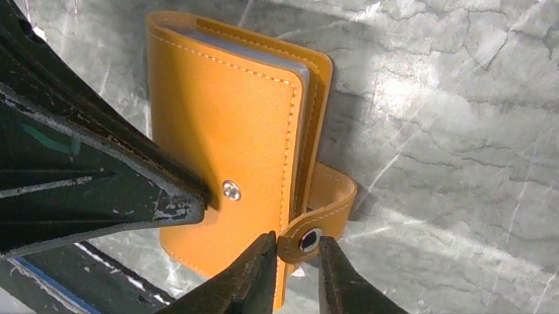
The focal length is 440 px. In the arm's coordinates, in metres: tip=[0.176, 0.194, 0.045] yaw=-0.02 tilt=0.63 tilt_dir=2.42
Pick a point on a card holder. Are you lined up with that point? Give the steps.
Card holder: pixel (239, 84)
Where the gripper would land if lowered straight down: (295, 243)
Error right in the picture ~ -0.022 m
Error up in the picture ~ 0.050 m
Picture right, in the arm's axes = (cos(yaw), sin(yaw)) = (cos(-0.02), sin(-0.02)) = (1.000, -0.020)
Picture up, in the arm's axes = (-sin(yaw), cos(yaw)) = (0.020, 1.000)
Move = error right * picture right + error up * picture up = -0.022 * (1.000, -0.020) + 0.050 * (0.020, 1.000) = (-0.021, 0.050) m
Target = tip + move = (0.176, 0.194) + (-0.021, 0.050) = (0.155, 0.244) m
Length of the move = sqrt((-0.021)**2 + 0.050**2) = 0.054 m
Lined up (within 0.02 m)? 0.054 >= 0.02, so no
